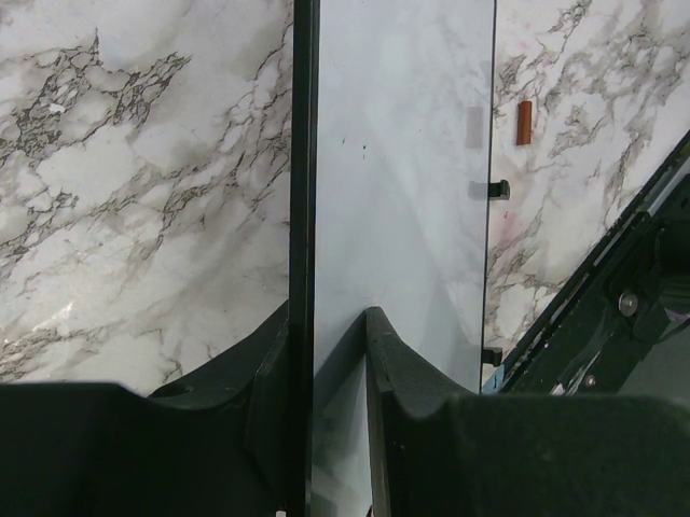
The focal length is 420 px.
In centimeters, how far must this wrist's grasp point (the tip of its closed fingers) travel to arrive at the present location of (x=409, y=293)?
4.5

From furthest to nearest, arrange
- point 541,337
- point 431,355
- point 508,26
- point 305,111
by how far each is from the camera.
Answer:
point 541,337 > point 508,26 > point 431,355 > point 305,111

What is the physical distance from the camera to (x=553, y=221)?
43.0 cm

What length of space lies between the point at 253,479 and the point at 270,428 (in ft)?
0.044

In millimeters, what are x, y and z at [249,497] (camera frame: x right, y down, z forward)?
(-18, 43, 77)

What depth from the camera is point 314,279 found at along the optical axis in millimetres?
114

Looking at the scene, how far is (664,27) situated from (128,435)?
0.645 m

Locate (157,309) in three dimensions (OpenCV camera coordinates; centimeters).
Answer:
(-13.4, 3.3, 29.7)

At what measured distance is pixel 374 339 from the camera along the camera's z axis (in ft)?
0.353

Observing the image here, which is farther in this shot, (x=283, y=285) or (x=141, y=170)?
(x=283, y=285)

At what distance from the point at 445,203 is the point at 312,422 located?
5.48 inches

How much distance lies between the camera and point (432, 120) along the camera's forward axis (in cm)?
19.0

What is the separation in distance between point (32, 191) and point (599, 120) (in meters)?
0.516

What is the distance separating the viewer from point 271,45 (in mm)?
315

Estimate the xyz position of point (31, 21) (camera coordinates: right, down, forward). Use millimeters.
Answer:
(-197, -151, 260)

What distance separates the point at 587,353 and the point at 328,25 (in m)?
0.465

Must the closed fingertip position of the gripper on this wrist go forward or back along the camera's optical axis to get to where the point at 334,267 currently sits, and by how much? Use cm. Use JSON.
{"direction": "back", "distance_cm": 2.5}

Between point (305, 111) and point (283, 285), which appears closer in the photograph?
point (305, 111)

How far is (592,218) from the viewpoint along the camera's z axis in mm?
451

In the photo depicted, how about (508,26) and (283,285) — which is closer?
(283,285)

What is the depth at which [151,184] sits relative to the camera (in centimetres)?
29.1

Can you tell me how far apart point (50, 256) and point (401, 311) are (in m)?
0.238

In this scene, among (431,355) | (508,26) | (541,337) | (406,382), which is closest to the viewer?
(406,382)

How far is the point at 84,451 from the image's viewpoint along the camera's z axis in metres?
0.034

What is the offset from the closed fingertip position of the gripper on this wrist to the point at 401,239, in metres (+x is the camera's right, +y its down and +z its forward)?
(0.028, -0.028, 0.019)

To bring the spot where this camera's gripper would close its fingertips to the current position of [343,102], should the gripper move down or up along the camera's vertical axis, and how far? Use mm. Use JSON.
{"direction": "up", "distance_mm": 66}

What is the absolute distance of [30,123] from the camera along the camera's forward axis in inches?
10.35
